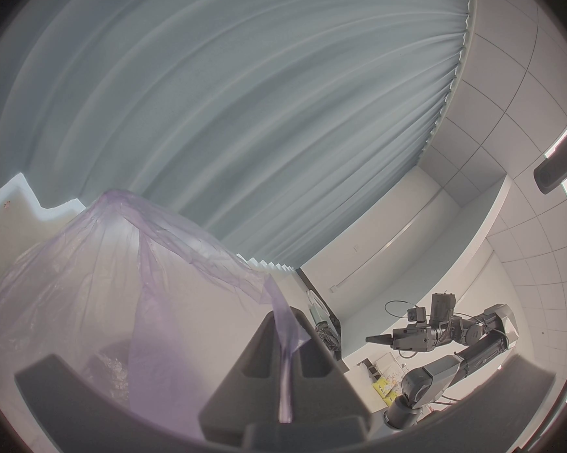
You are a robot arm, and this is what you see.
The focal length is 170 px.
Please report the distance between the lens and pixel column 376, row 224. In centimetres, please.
225.2 centimetres
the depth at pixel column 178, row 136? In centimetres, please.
35.4 centimetres
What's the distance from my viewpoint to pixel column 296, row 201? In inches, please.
39.6 inches
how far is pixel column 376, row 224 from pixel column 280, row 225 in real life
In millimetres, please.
1774 millimetres
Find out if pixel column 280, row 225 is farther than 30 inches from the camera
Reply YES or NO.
YES
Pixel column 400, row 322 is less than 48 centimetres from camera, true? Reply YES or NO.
NO
